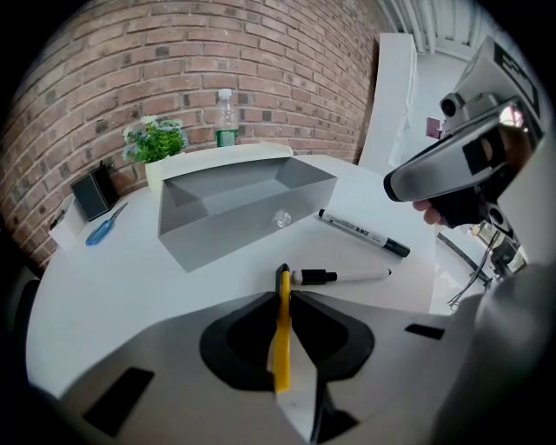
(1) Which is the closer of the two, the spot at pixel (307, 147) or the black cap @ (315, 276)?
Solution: the black cap @ (315, 276)
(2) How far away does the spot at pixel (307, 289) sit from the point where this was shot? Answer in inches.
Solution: 4.6 in
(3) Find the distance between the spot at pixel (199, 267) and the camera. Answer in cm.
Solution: 12.4 cm
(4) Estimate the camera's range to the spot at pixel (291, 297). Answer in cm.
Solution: 10.6 cm
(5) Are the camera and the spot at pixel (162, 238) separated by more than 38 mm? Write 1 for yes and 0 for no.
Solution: 1
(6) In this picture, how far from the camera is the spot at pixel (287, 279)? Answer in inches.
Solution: 4.7 in
